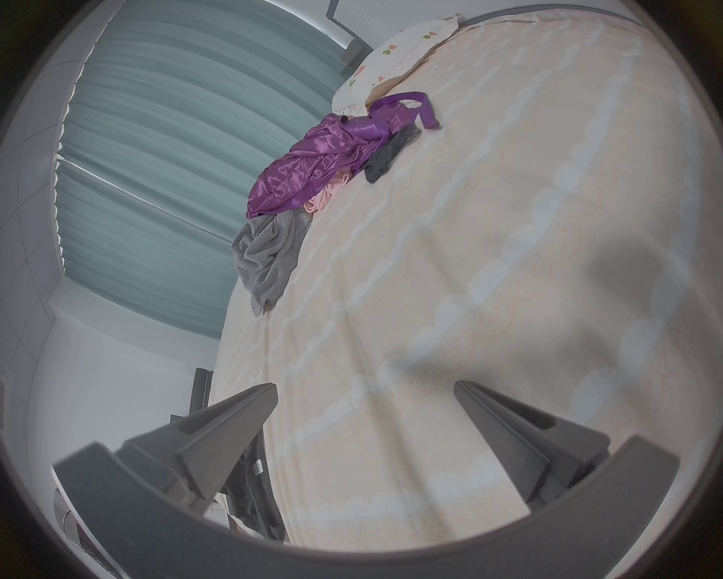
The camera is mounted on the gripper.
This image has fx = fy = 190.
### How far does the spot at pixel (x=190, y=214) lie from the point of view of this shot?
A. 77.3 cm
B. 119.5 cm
B. 119.5 cm

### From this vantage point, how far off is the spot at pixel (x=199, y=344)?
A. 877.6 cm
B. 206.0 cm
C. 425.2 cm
B. 206.0 cm

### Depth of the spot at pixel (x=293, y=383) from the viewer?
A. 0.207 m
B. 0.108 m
A. 0.207 m

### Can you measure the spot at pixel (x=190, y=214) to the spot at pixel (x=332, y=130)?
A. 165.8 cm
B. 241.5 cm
A. 165.8 cm

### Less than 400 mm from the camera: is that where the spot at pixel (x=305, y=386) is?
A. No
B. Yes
B. Yes

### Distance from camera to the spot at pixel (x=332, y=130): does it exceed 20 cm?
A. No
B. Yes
B. Yes

